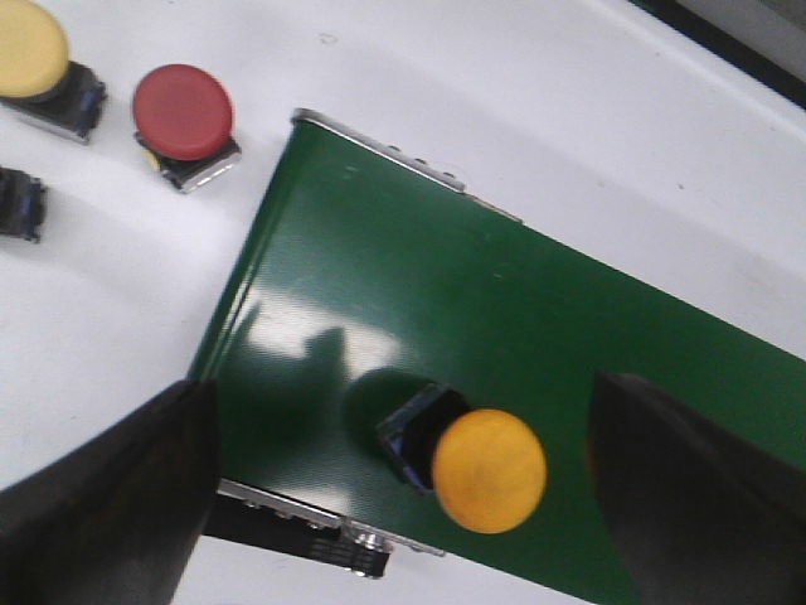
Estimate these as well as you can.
Q: Horizontally in the image, is the red button at <183, 107> on the left or the right of the yellow button at <488, 472>?
A: left
Q: Is the yellow button at <488, 472> small enough across to fit between gripper fingers set to 0.017 meters?
A: nope
Q: Does the yellow button at <488, 472> need to move down or up in the image so that it reaches the red button at <183, 107>?
A: up
